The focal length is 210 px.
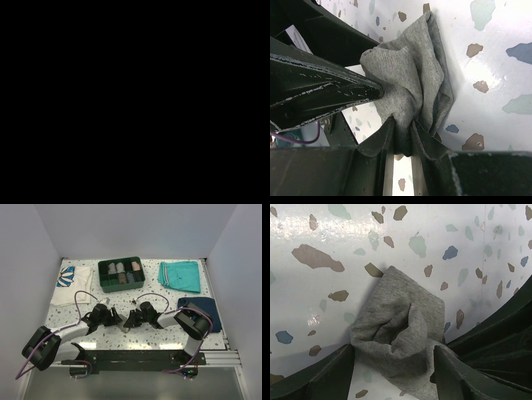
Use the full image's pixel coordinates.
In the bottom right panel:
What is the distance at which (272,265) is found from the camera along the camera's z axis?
119mm

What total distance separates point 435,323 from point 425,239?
0.070 metres

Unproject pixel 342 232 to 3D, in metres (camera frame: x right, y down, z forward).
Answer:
(-0.037, -0.044, 0.138)

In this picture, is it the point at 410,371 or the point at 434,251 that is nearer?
the point at 410,371

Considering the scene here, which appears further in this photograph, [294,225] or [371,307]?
[371,307]

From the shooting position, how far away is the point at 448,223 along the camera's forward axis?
18.7cm

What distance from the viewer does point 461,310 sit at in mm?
214

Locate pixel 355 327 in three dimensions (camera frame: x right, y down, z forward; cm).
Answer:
(-3.2, 1.8, 14.7)

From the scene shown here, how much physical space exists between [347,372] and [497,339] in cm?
11.3

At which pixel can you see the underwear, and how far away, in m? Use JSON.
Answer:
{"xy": [401, 327], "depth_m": 0.158}

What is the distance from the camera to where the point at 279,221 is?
0.119 metres

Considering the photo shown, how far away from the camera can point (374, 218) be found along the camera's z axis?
14.9cm

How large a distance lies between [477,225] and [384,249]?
0.108 meters

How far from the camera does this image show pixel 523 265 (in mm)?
267

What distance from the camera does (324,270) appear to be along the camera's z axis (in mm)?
135

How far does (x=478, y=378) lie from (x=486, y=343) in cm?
8.5

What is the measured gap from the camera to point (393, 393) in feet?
0.592

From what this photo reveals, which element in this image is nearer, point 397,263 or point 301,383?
point 301,383
